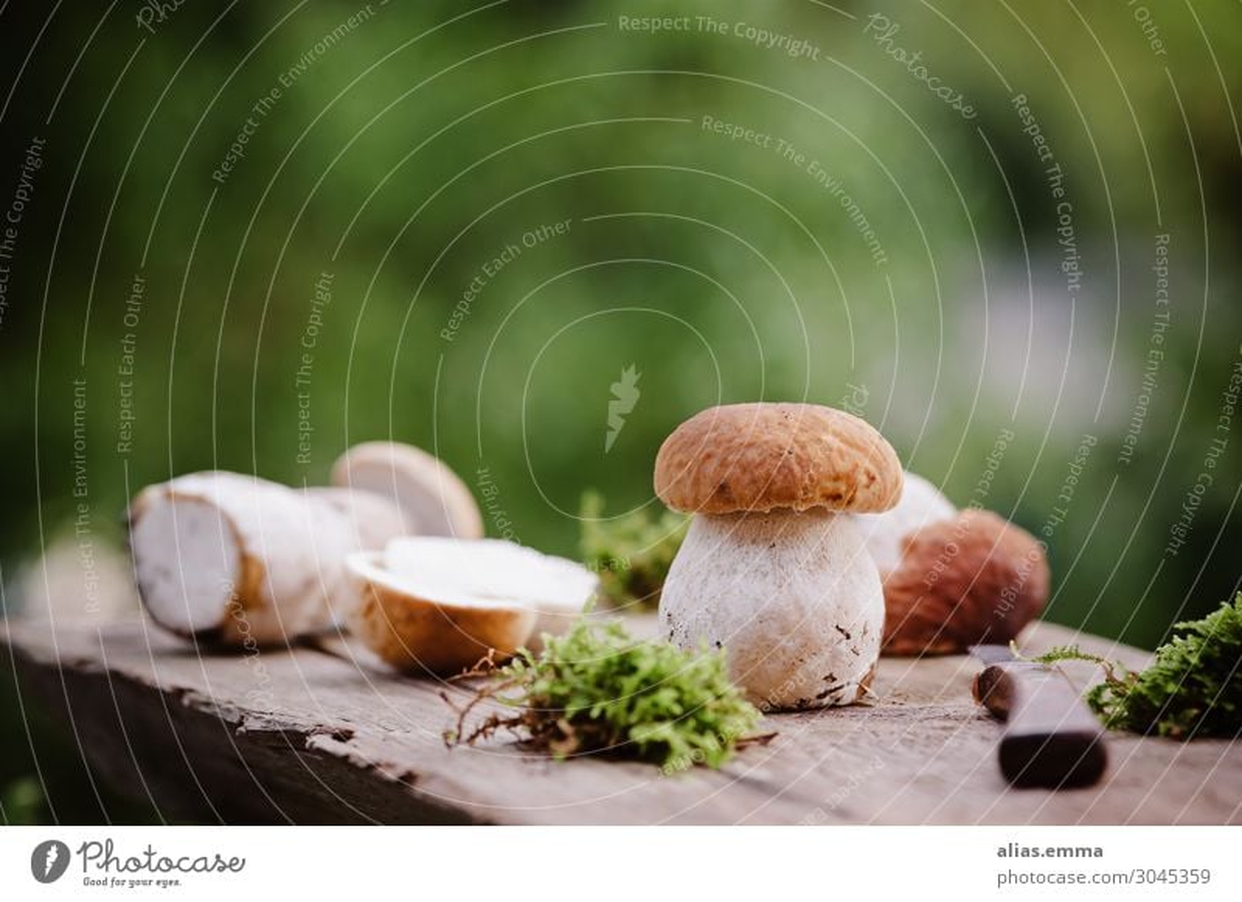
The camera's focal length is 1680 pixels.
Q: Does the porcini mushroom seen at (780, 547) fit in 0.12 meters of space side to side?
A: Yes
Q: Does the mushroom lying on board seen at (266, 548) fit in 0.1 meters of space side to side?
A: Yes
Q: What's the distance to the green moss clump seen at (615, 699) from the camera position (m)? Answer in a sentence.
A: Relative to the camera, the green moss clump seen at (615, 699) sits at a depth of 0.500 meters.
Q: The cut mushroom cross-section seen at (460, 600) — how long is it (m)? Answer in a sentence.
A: Lengthwise, the cut mushroom cross-section seen at (460, 600) comes in at around 0.088 meters.
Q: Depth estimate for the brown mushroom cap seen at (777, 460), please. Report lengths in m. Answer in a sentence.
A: The range from the camera to the brown mushroom cap seen at (777, 460) is 0.520 meters.
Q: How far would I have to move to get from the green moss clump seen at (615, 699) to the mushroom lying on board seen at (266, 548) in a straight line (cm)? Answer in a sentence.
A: Measured point to point, the green moss clump seen at (615, 699) and the mushroom lying on board seen at (266, 548) are 20.3 centimeters apart.
